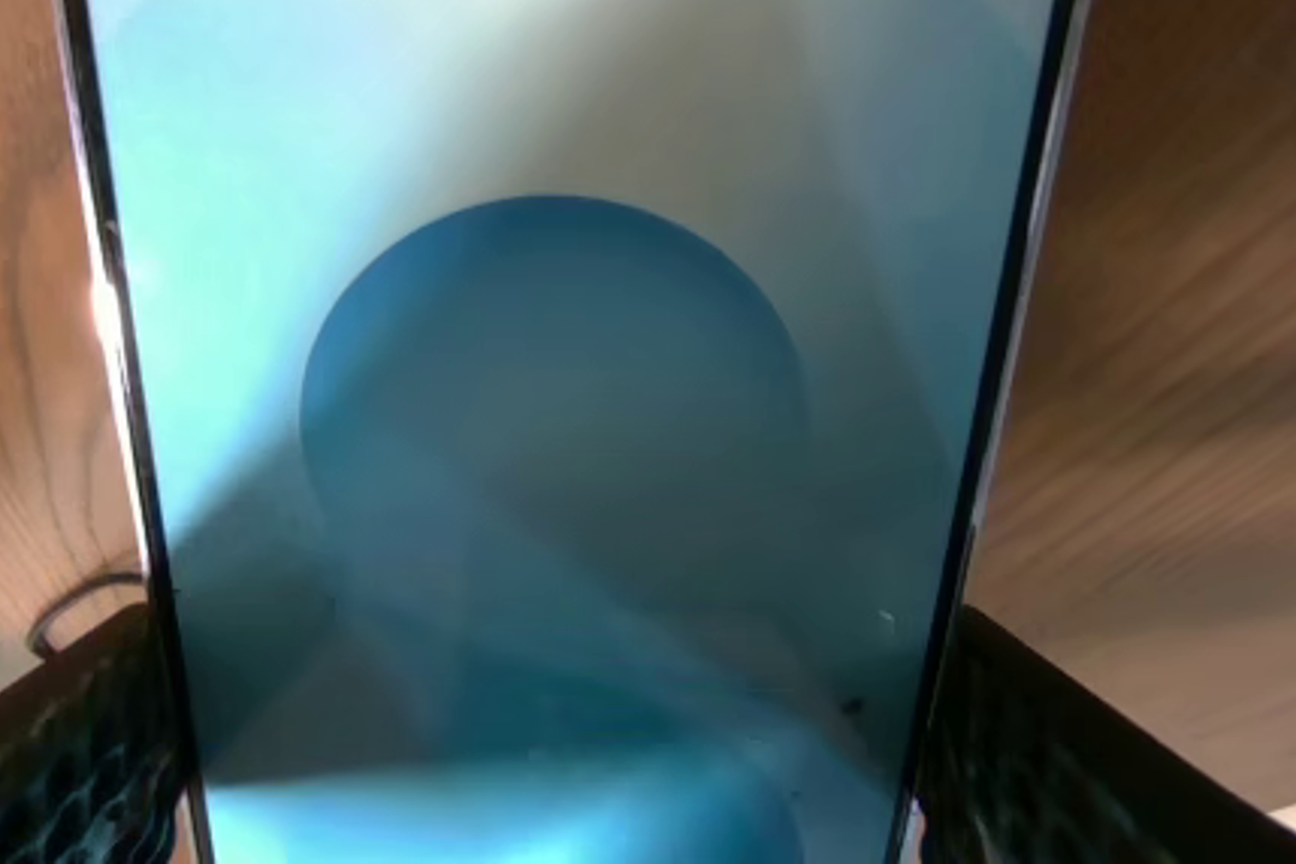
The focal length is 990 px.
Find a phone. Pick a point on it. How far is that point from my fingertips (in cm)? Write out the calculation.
Where the fingertips would meet: at (527, 669), depth ~ 9.5 cm
Phone: at (566, 89), depth ~ 7.2 cm
Ahead = object depth - fingertip depth = 7.2 - 9.5 = -2.3 cm
Right of the fingertips ~ 0.3 cm
Down from the fingertips ~ -5.1 cm
Straight-line distance = sqrt(ahead**2 + right**2 + down**2) = sqrt((-2.3)**2 + 0.3**2 + (-5.1)**2) = 5.6 cm
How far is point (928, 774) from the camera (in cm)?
9.0
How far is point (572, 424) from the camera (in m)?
0.081
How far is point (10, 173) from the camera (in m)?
0.212
